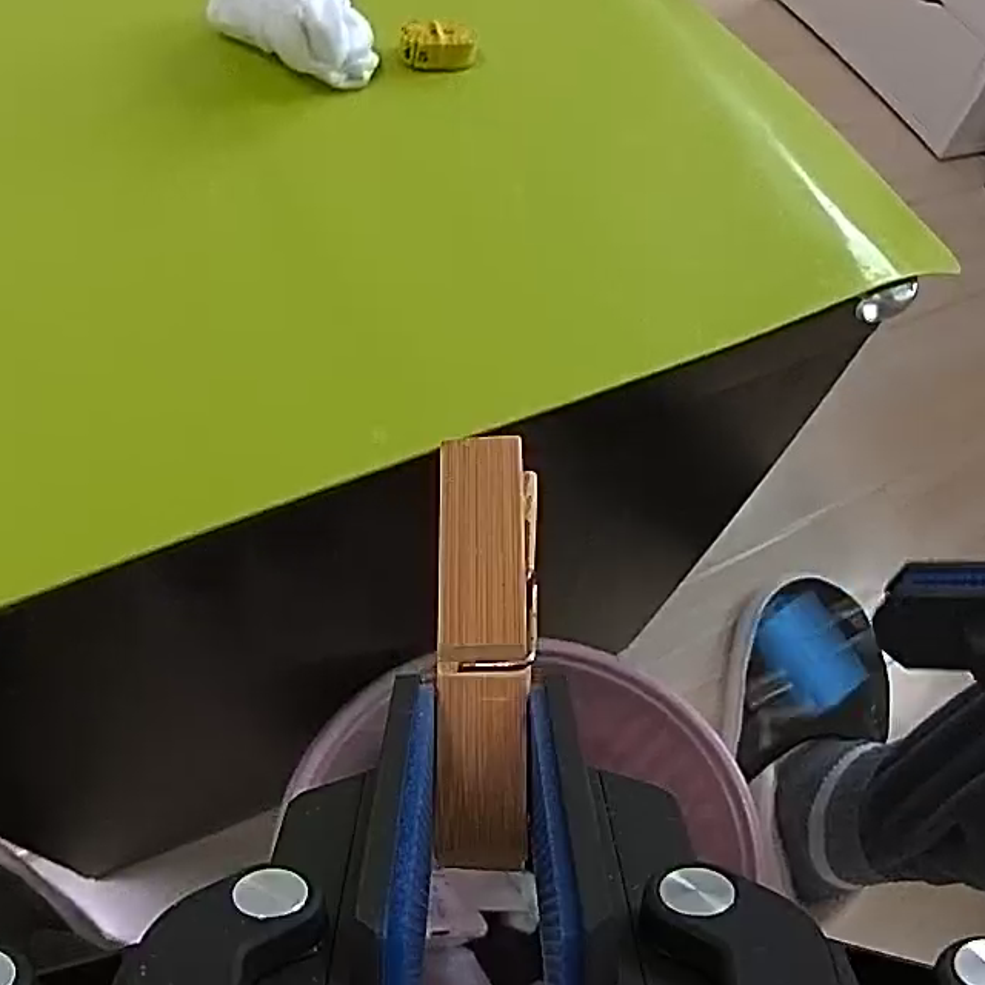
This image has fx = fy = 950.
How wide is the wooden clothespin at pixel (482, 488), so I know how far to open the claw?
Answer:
0.5 in.
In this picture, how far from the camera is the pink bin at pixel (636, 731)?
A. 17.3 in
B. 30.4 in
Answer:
A
